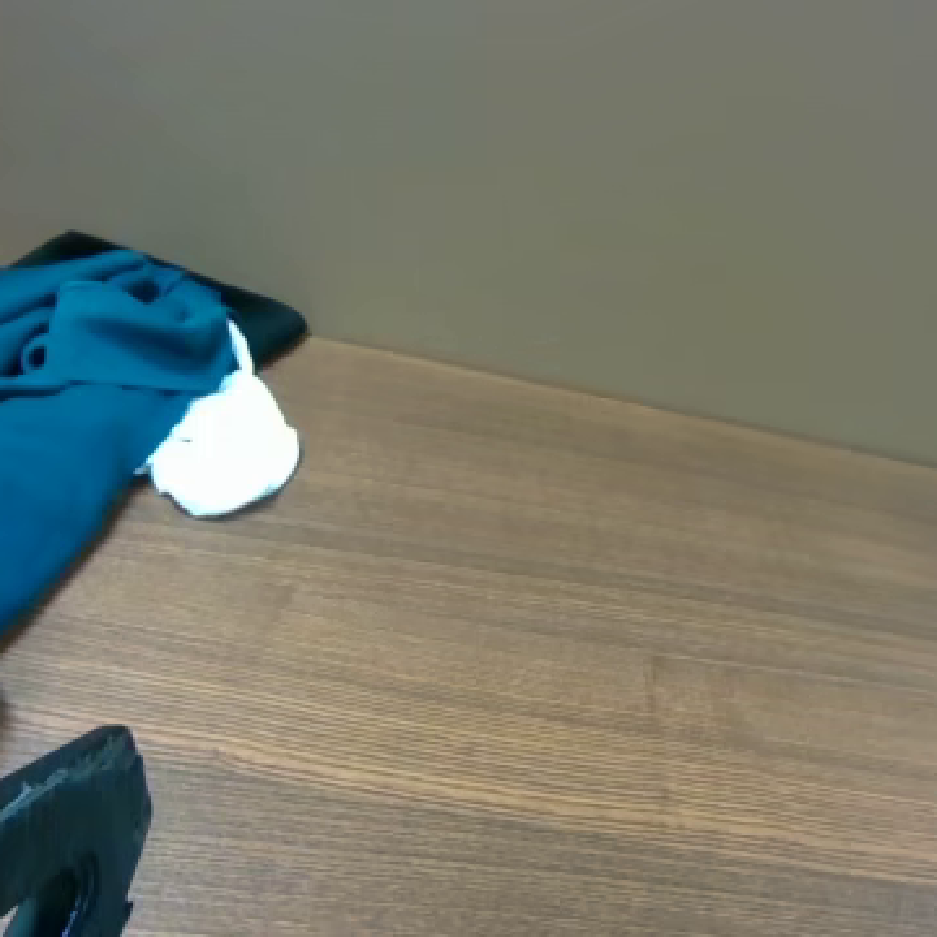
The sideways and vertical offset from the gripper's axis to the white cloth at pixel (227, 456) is 16.8 cm left and 10.9 cm down.
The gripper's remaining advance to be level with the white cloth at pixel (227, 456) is 31.3 cm.
